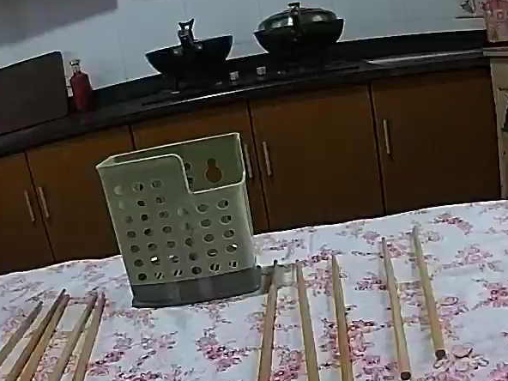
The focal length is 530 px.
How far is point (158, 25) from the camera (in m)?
2.017
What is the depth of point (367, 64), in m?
1.692
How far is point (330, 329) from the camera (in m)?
0.422
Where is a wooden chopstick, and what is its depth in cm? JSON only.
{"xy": [432, 311], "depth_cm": 41.0}
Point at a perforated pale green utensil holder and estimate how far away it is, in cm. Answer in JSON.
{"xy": [175, 199], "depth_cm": 47.2}
